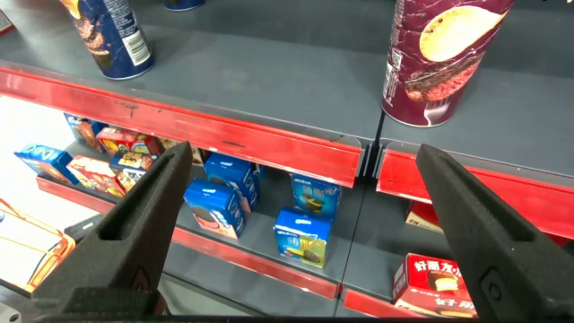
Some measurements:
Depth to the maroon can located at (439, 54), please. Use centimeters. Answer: 20.9 centimeters.
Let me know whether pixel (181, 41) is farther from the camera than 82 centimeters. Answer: No.
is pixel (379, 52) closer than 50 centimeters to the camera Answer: Yes.
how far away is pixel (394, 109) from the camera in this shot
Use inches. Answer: 10.3 inches.
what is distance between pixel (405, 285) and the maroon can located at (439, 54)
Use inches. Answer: 15.5 inches.
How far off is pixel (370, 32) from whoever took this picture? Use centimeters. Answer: 37.8 centimeters.
